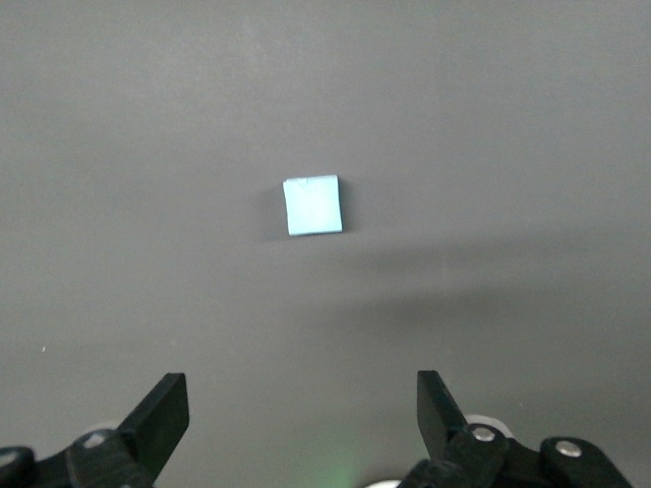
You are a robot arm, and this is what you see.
The real width of the light blue block located at column 310, row 197 is roughly 2.3 inches.
The camera is separated from the light blue block located at column 310, row 197 by 17.3 inches.
